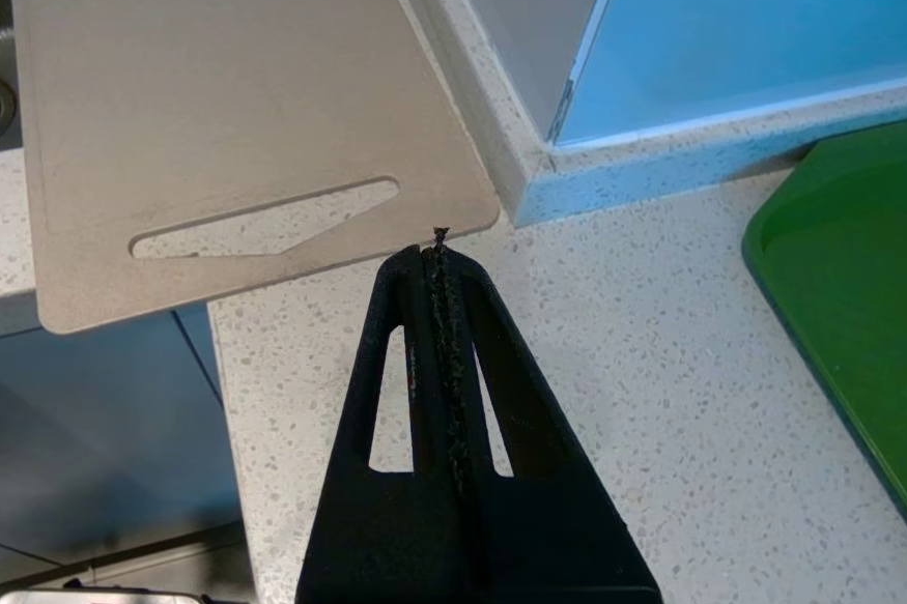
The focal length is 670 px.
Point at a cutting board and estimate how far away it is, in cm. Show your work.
Location: (219, 73)
Opposite edges: (23, 127), (449, 90)
Span in pixels = sqrt((449 - 23)**2 + (127 - 90)**2) = 428 px
True span ~ 26.9 cm
Distance from the camera = focal length * true span / span in pixels = 670 * 26.9 / 428 = 42.1 cm
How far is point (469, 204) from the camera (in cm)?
39.3
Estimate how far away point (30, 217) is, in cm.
38.5
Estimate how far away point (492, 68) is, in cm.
38.0
